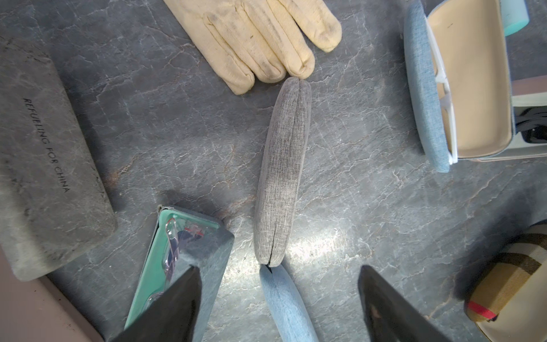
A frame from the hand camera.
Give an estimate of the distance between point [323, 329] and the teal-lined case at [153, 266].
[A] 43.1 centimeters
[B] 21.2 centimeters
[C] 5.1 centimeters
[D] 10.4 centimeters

[B] 21.2 centimeters

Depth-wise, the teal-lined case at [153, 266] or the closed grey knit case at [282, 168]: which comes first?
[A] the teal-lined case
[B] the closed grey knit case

[B] the closed grey knit case

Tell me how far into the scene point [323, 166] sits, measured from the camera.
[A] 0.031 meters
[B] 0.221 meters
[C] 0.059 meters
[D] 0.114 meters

[B] 0.221 meters

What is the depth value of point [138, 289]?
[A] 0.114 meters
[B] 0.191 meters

[B] 0.191 meters

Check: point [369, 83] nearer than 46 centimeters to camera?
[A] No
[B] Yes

[B] Yes

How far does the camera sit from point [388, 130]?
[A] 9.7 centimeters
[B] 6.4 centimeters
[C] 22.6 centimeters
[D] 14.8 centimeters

[C] 22.6 centimeters

